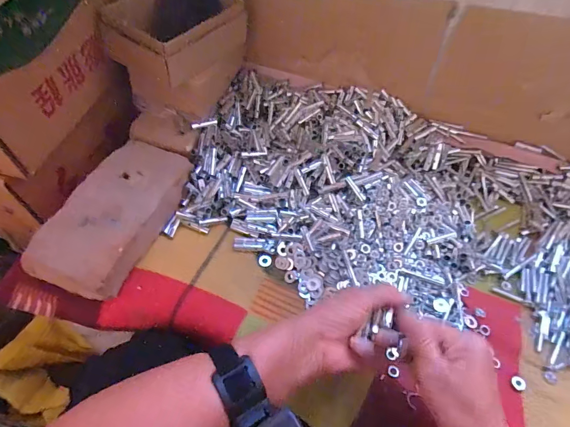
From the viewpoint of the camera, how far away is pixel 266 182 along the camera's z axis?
53.1cm

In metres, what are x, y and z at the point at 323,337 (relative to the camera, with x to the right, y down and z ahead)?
(0.036, 0.118, 0.338)

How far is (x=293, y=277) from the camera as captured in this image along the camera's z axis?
0.480m

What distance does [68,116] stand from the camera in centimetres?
47.4

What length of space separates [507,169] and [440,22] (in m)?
0.268

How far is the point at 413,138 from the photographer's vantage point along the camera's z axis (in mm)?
601

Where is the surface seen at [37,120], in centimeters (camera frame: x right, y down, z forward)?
(-29.6, -11.1, 42.3)

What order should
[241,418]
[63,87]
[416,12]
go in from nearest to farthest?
[241,418] → [63,87] → [416,12]

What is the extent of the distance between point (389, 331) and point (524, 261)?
296 mm

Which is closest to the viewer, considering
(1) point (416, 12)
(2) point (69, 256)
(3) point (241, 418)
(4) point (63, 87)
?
(3) point (241, 418)

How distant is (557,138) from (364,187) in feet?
1.095

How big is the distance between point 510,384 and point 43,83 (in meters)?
0.647

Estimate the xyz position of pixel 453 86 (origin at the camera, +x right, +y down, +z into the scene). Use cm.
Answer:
(27.4, -20.6, 57.4)

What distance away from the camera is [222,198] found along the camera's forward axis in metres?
0.521

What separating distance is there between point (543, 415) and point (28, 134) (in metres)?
0.666

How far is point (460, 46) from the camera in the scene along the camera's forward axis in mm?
531

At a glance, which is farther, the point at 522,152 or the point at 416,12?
the point at 522,152

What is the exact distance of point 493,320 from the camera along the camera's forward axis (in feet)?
1.486

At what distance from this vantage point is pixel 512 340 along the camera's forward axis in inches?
17.22

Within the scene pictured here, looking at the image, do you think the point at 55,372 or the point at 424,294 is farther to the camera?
the point at 55,372

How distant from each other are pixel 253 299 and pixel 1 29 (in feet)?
1.296

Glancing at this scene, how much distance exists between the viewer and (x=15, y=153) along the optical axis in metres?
0.407
